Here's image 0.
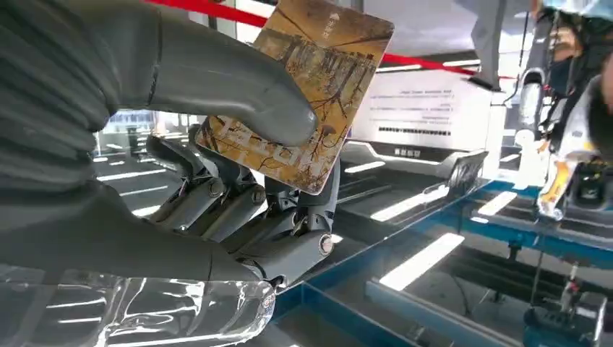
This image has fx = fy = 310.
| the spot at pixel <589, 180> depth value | 1.43 m |
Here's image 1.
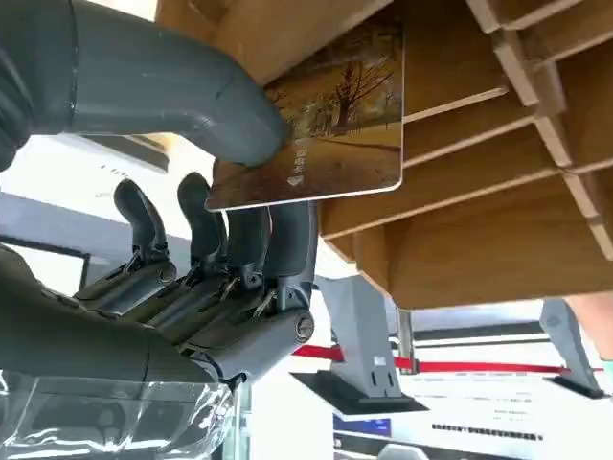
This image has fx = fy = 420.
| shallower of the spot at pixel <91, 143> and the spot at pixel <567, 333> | The spot at pixel <91, 143> |
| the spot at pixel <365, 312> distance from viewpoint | 1.52 m |
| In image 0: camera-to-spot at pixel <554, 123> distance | 1.46 m |
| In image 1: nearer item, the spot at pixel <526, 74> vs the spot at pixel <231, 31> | The spot at pixel <526, 74> |
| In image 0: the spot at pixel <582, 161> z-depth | 1.41 m |
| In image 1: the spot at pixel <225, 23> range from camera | 0.16 m |
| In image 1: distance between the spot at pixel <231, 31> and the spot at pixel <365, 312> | 1.44 m |
